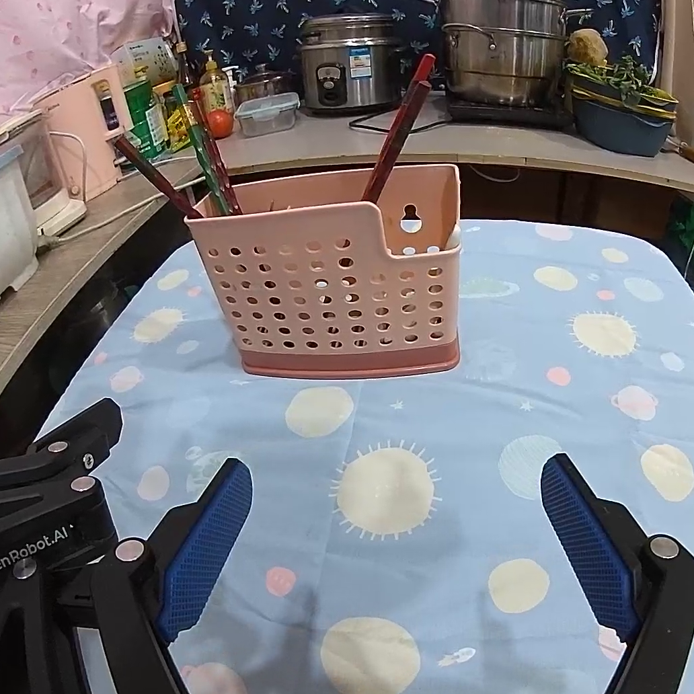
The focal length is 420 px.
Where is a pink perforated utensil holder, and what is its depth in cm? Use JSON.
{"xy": [329, 286], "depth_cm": 27.5}
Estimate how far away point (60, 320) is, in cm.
54.2
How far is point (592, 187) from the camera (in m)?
0.759
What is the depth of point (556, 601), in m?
0.195
